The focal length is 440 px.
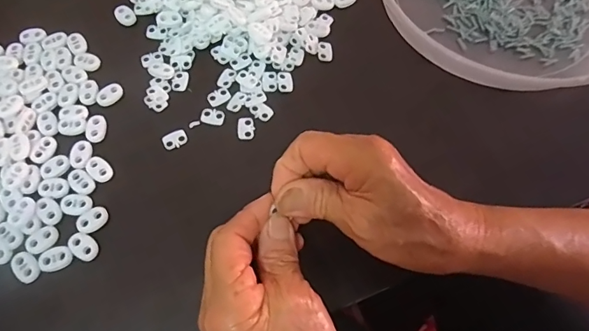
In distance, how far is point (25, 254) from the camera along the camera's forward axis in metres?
0.29

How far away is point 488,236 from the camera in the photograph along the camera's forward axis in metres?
0.25

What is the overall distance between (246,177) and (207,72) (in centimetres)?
9.7

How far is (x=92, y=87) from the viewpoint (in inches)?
13.37

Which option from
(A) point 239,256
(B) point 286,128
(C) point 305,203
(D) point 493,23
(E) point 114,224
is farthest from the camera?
(D) point 493,23

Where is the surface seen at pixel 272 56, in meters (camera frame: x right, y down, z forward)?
(-0.020, -0.094, 0.365)

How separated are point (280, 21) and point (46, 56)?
0.668ft

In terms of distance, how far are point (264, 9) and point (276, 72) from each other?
57 millimetres

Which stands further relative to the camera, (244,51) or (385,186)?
(244,51)

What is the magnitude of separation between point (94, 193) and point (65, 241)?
38 mm

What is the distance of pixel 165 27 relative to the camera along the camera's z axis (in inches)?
14.46

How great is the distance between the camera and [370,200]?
0.790ft

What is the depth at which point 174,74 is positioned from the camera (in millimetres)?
353

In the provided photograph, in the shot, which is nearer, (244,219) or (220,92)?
(244,219)

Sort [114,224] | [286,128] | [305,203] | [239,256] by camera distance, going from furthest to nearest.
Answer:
[286,128] > [114,224] > [305,203] > [239,256]

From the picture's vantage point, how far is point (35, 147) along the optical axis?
1.034 feet

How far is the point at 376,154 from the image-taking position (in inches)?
9.49

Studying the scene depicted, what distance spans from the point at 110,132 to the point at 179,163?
0.06 meters

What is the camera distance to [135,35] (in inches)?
14.34

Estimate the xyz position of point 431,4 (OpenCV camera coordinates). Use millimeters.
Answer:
(124, -149, 405)

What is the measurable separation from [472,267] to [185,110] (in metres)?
0.23

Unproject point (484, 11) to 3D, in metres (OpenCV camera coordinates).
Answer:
(0.169, -0.140, 0.402)
